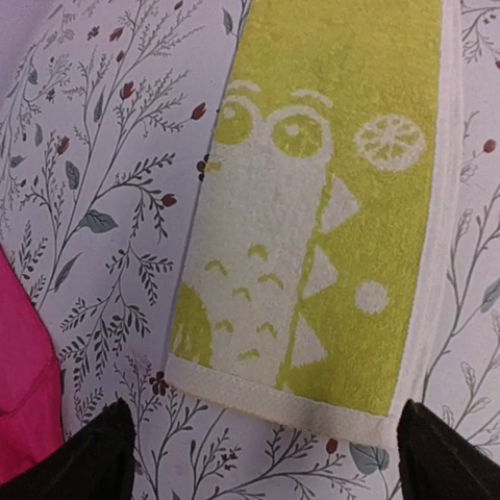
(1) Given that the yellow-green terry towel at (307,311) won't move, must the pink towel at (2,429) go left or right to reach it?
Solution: right
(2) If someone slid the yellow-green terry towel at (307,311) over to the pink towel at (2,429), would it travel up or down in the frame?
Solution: down
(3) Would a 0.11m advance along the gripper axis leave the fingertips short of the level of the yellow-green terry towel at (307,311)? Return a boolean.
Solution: false
